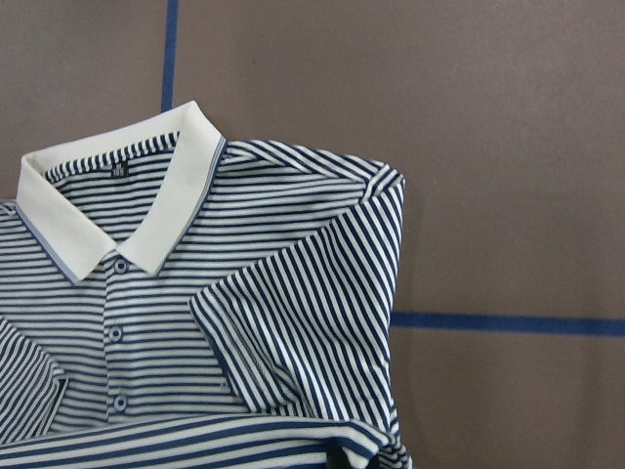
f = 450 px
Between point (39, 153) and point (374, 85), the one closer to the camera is point (374, 85).
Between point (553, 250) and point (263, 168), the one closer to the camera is point (553, 250).
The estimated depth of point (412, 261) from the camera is 29.4 centimetres.
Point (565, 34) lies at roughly 28.8 centimetres from the camera.
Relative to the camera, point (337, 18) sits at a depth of 33.1 centimetres.
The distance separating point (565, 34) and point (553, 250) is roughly 14.0 centimetres.
